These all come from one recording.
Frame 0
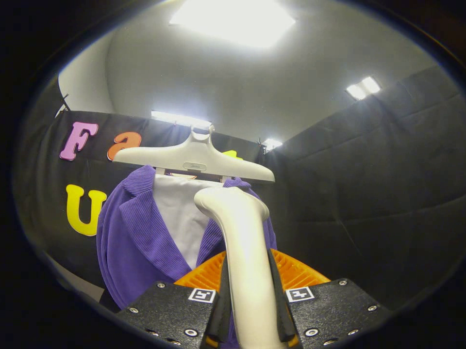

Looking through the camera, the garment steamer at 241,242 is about 4.6 inches away.
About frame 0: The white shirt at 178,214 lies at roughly 10.5 inches from the camera.
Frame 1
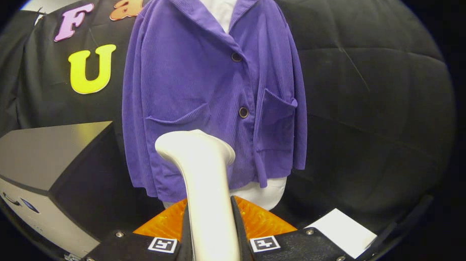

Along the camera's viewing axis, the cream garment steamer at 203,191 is 4.7 inches out.
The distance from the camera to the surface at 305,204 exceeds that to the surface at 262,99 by 20.2 inches.
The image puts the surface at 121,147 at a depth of 29.5 inches.
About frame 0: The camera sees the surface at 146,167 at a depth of 11.1 inches.
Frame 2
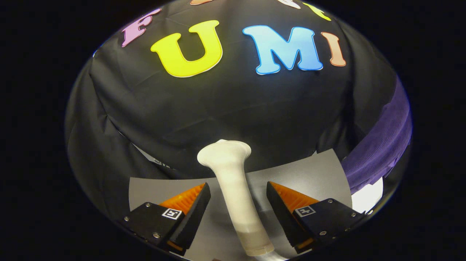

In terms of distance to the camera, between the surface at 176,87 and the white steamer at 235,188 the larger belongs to the surface at 176,87.
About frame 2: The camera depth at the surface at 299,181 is 6.4 inches.
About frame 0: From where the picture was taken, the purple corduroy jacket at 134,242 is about 7.6 inches away.
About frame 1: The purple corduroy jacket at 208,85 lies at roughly 12.1 inches from the camera.
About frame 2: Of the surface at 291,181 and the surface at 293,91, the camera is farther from the surface at 293,91.
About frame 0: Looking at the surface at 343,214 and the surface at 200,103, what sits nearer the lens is the surface at 343,214.
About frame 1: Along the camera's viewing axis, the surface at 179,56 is 10.7 inches out.
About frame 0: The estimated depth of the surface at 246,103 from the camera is 91.3 inches.
